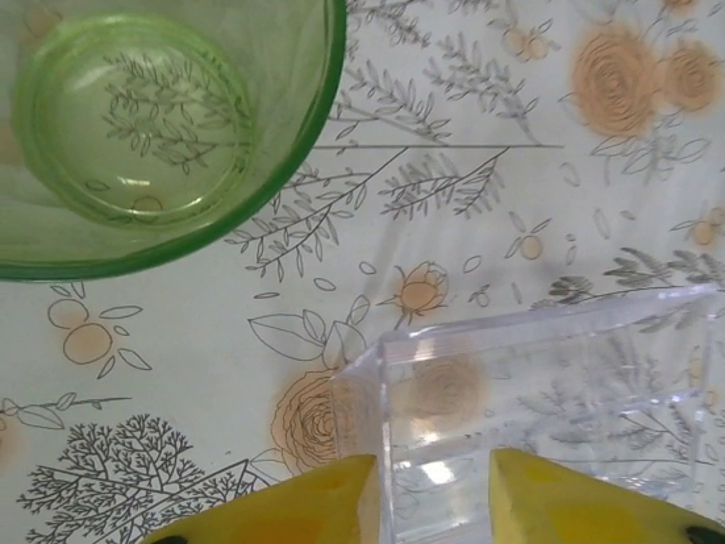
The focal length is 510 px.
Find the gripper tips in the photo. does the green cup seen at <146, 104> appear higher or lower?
higher
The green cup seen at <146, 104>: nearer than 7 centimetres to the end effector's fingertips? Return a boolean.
false
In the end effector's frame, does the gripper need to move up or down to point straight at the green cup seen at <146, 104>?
up
